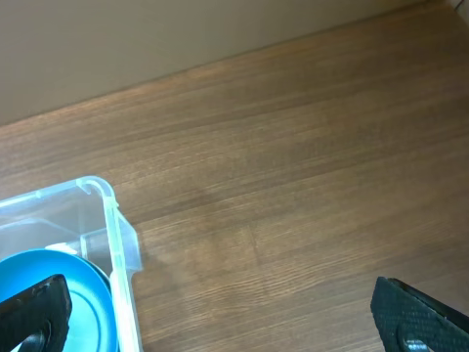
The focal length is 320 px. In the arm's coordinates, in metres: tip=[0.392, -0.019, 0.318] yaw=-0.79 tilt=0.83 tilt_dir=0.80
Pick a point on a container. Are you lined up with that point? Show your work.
Container: pixel (63, 218)
Where the gripper would land, going straight down: (234, 303)
Error right in the image ≈ -0.201 m
Error up in the image ≈ 0.089 m
Image right, in the arm's axes = (cos(yaw), sin(yaw)) = (cos(-0.79), sin(-0.79)) = (0.704, -0.710)
Image up, in the arm's axes = (-sin(yaw), cos(yaw)) = (0.710, 0.704)
Move = error right × image right + error up × image up = -0.201 × (0.704, -0.710) + 0.089 × (0.710, 0.704) = (-0.078, 0.205) m
New position = tip + move = (0.392, -0.019) + (-0.078, 0.205) = (0.314, 0.186) m
Distance to move = √((-0.078)² + 0.205²) = 0.219 m
Lined up (within 0.02 m)? 0.219 ≥ 0.02, so no
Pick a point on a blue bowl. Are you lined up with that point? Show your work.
Blue bowl: pixel (34, 264)
Where the gripper would land, going straight down: (234, 303)
Error right in the image ≈ -0.235 m
Error up in the image ≈ 0.039 m
Image right, in the arm's axes = (cos(yaw), sin(yaw)) = (cos(-0.79), sin(-0.79)) = (0.704, -0.710)
Image up, in the arm's axes = (-sin(yaw), cos(yaw)) = (0.710, 0.704)
Move = error right × image right + error up × image up = -0.235 × (0.704, -0.710) + 0.039 × (0.710, 0.704) = (-0.138, 0.194) m
New position = tip + move = (0.392, -0.019) + (-0.138, 0.194) = (0.254, 0.175) m
Distance to move = √((-0.138)² + 0.194²) = 0.238 m
Lined up (within 0.02 m)? 0.238 ≥ 0.02, so no
